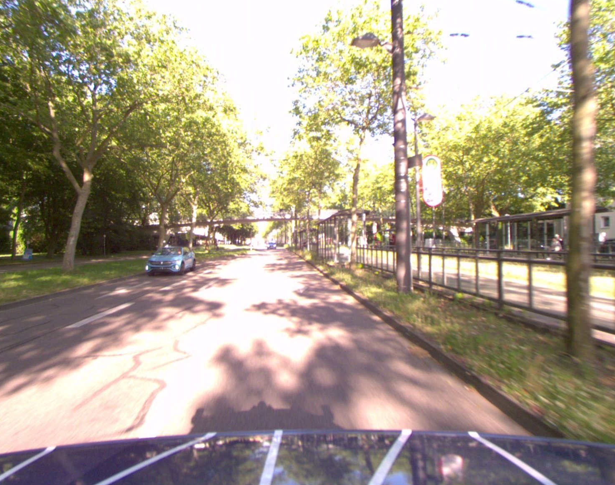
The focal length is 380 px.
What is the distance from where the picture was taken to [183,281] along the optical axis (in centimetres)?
1642

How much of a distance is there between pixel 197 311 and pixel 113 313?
6.91ft

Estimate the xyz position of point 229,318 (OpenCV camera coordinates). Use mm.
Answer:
(-1738, 1679, 8229)

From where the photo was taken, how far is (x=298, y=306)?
9.73 metres

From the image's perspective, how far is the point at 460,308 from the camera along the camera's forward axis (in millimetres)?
7340

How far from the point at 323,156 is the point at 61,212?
72.2ft

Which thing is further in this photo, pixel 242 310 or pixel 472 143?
pixel 472 143

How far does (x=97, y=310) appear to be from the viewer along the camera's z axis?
9.72 metres

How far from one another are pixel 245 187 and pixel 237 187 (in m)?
2.73

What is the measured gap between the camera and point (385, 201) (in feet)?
193

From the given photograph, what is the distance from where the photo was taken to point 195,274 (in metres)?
19.8

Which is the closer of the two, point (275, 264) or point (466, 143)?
point (275, 264)

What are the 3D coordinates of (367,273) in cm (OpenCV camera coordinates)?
(222, 117, 1459)

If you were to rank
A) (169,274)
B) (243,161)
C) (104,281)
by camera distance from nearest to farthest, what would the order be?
(104,281), (169,274), (243,161)

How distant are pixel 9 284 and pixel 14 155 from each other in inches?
399

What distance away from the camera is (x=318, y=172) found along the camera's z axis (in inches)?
1127

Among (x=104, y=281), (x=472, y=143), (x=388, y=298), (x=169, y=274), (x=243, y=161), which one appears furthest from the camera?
(x=472, y=143)

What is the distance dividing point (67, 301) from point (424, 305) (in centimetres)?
1034

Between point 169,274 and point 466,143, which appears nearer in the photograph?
point 169,274

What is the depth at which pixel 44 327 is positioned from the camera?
25.5 ft

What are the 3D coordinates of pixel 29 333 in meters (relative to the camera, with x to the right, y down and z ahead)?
(-5.68, 1.85, 7.29)

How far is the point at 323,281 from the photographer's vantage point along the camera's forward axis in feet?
50.0

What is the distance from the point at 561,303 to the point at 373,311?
3.79 metres
